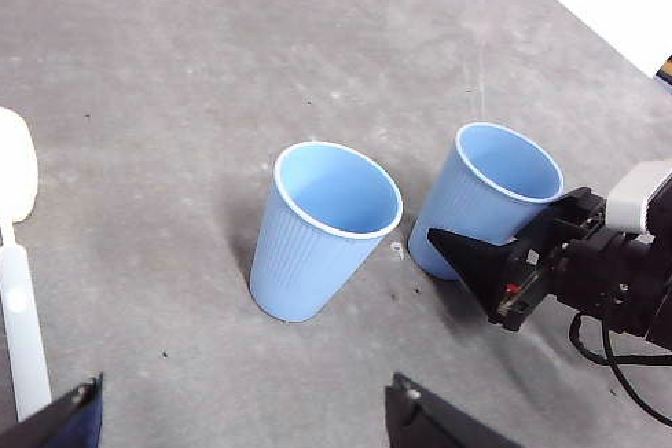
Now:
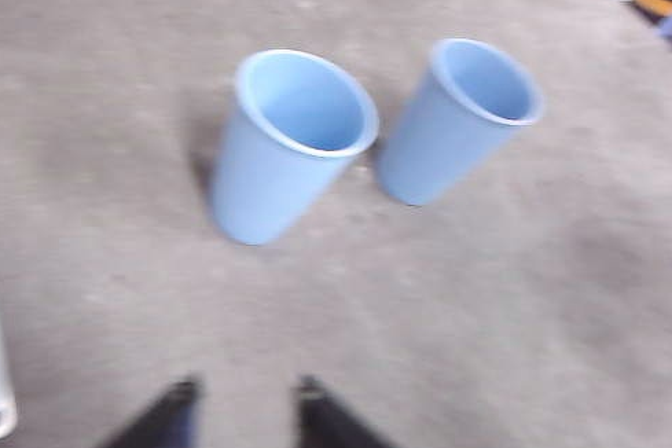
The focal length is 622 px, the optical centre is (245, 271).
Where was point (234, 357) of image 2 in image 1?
[276, 432]
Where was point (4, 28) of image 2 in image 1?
[62, 127]
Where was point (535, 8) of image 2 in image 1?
[558, 89]
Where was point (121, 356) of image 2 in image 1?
[168, 431]
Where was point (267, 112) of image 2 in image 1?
[302, 199]
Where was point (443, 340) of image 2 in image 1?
[483, 414]
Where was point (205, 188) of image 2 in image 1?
[245, 268]
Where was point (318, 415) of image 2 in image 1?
on the gripper
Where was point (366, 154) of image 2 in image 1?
[398, 232]
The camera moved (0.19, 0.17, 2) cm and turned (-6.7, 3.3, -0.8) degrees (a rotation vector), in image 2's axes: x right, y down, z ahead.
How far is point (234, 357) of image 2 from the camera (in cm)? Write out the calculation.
In image 1: (276, 432)
Lens distortion: small
Corrected for the turn = (276, 432) rotated by (6.7, -3.3, 0.8) degrees = (238, 356)
Parallax in x = 238 - 234 = 4 px, too small to triangulate
Estimated depth ~ 37.2 cm
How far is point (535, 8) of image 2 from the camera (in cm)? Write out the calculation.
In image 1: (558, 89)
Lens distortion: small
Corrected for the turn = (558, 89) rotated by (6.7, -3.3, 0.8) degrees = (529, 17)
Parallax in y = 17 - 8 = 9 px, too small to triangulate
Estimated depth ~ 77.2 cm
